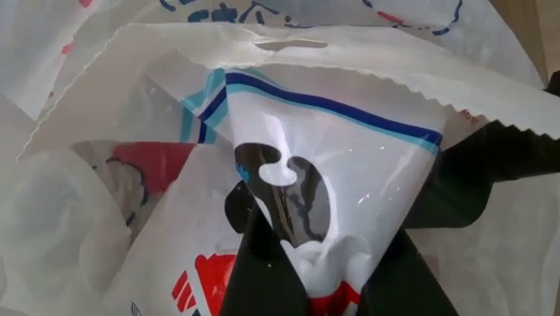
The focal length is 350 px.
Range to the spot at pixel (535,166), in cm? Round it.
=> I'd estimate 13cm.
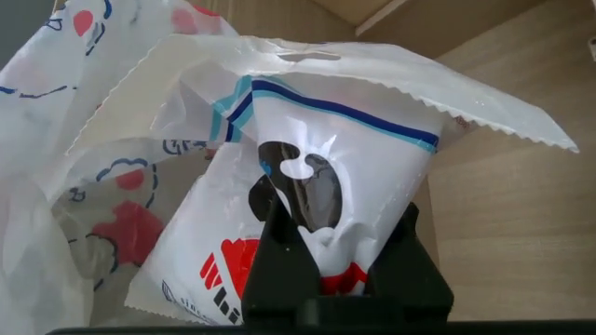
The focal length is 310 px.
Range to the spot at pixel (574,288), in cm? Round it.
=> I'd estimate 32cm.
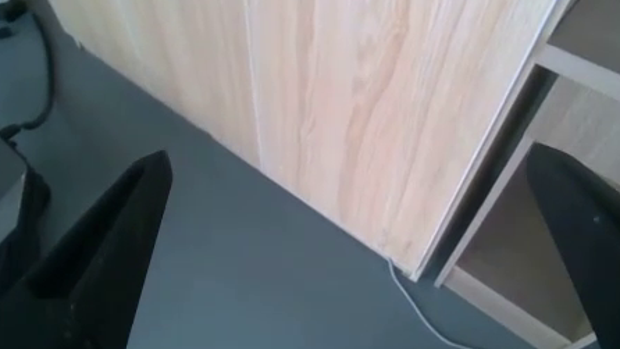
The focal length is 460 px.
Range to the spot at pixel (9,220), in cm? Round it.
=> I'd estimate 88cm.
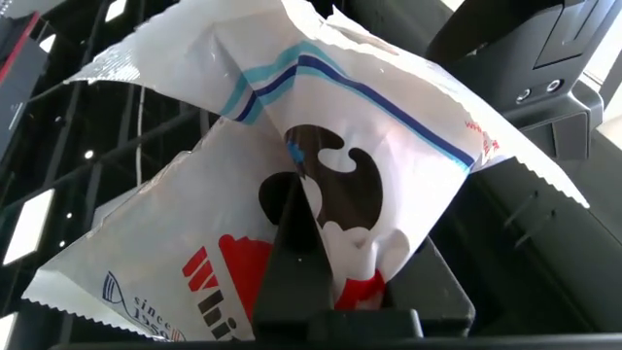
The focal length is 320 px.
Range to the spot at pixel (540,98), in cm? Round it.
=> I'd estimate 18cm.
